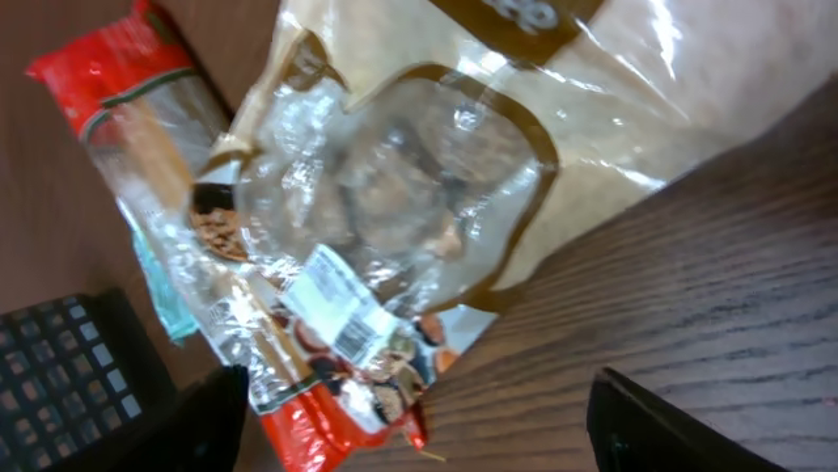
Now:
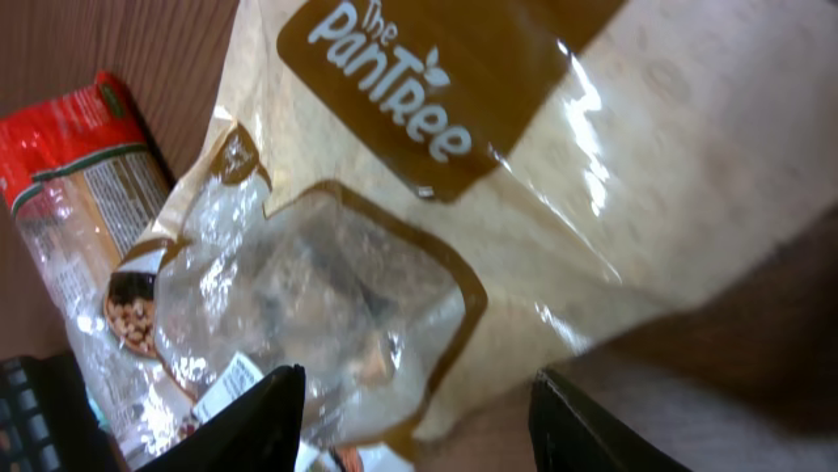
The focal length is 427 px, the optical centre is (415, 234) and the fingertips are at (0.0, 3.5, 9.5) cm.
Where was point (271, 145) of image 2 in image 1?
[349, 43]
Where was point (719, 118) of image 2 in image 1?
out of view
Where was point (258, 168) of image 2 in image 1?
[329, 72]
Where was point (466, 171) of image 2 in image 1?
[552, 40]
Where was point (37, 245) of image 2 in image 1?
[111, 169]
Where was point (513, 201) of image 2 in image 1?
[595, 63]
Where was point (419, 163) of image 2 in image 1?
[510, 37]
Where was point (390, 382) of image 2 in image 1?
[464, 255]
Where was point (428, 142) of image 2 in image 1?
[516, 18]
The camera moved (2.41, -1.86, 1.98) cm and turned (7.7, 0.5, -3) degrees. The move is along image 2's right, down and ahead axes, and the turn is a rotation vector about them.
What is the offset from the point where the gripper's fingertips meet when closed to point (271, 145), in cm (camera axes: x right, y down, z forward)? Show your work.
In image 1: (349, 43)
Lens distortion: small
Corrected for the turn = (349, 43) rotated by (-7.7, -0.5, 3) degrees = (357, 105)
Disparity in x = 357 − 271 = 86 px
Pixels from centre = 357 − 415 = -58 px
Depth = (focal length × move right − pixels from centre × move ahead) / disparity = (427 × 2.41 − (-58) × 1.98) / 86 = (1029.07 − (-114.84)) / 86 = 1143.91 / 86 = 13.3 cm
Right of the camera = (x − centre x) × depth / focal length = (271 − 415) × 13.3 / 427 = -4.5 cm
Down from the camera = (y − centre y) × depth / focal length = (145 − 234) × 13.3 / 427 = -2.8 cm
From the fingertips = (right, down, depth) − fingertips = (-4.5, -2.8, 13.3) − (0.0, 3.5, 9.5) = (-4.5, -6.3, 3.8) cm
Between the fingers? no
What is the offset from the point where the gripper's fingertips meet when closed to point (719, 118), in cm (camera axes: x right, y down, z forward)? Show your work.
In image 1: out of view, so can't triangulate
Depth ≈ 7.7 cm
Right of the camera = (x − centre x) × depth / focal length = (719 − 415) × 7.7 / 427 = 5.5 cm
Down from the camera = (y − centre y) × depth / focal length = (118 − 234) × 7.7 / 427 = -2.1 cm
From the fingertips = (right, down, depth) − fingertips = (5.5, -2.1, 7.7) − (0.0, 3.5, 9.5) = (5.5, -5.6, -1.8) cm
Between the fingers? no
